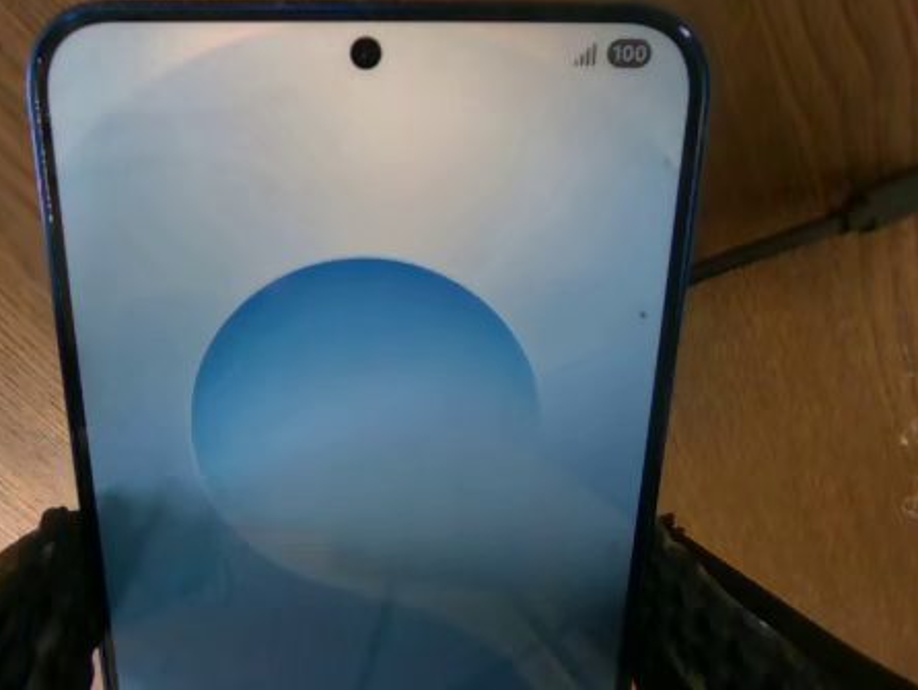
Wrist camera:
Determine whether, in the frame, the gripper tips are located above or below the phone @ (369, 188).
below
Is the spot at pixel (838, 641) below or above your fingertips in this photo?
below
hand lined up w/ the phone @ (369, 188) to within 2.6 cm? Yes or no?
no
